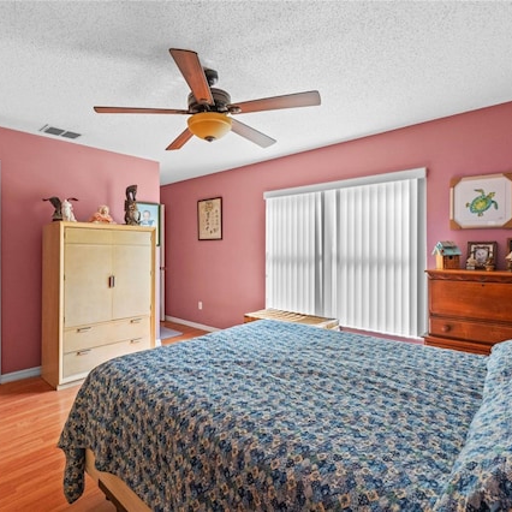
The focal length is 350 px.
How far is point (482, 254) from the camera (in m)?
2.79
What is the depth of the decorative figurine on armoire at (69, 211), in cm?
337.7
